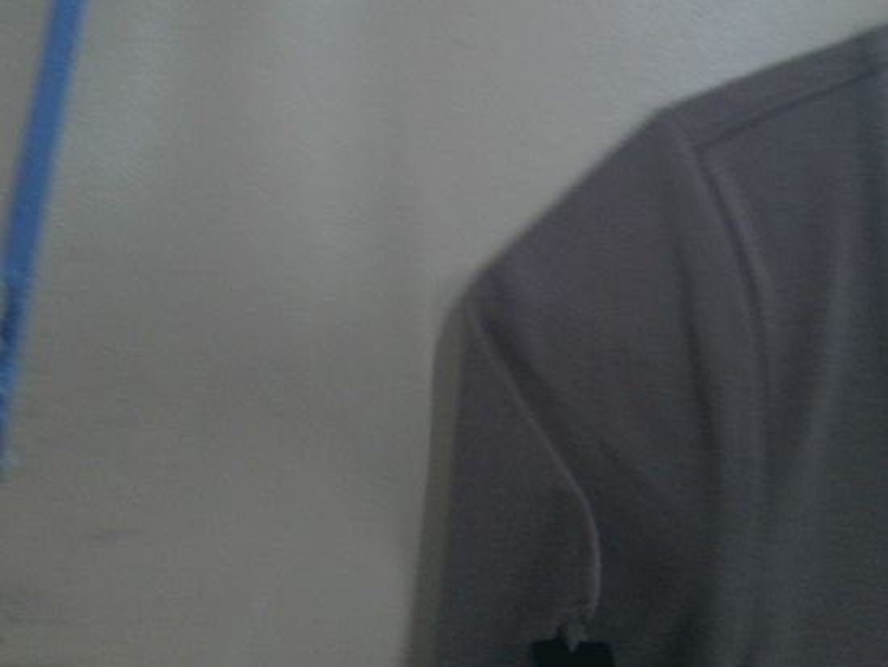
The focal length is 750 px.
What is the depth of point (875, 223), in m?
0.253
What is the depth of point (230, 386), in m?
0.214
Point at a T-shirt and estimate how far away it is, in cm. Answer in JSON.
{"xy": [745, 448], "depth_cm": 22.7}
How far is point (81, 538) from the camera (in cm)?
20.0
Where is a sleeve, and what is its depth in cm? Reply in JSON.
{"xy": [607, 369], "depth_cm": 22.6}
